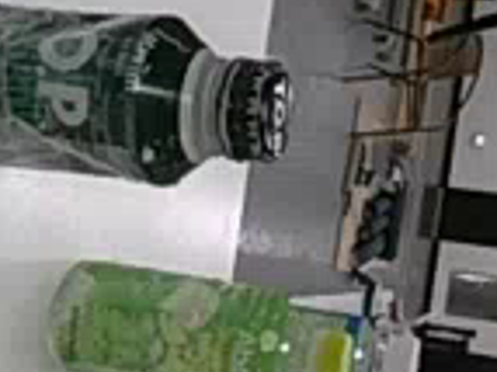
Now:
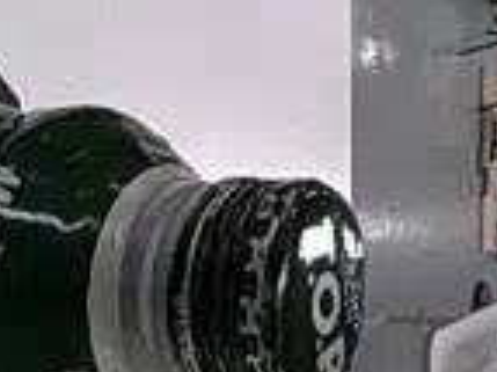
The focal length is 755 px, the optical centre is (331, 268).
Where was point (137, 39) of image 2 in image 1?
out of view
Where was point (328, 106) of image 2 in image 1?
hidden
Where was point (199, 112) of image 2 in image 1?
hidden
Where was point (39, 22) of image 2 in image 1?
out of view
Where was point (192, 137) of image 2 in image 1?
hidden
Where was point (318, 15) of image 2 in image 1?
out of view
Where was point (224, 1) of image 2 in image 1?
out of view
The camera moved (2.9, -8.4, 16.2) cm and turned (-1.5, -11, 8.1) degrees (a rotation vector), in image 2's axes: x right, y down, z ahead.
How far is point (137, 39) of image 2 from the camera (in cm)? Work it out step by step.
Same point in image 1: out of view, so can't triangulate
Depth ≈ 28.5 cm
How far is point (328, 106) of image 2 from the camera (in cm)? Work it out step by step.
Same point in image 1: hidden, so can't triangulate
Depth ≈ 45.6 cm
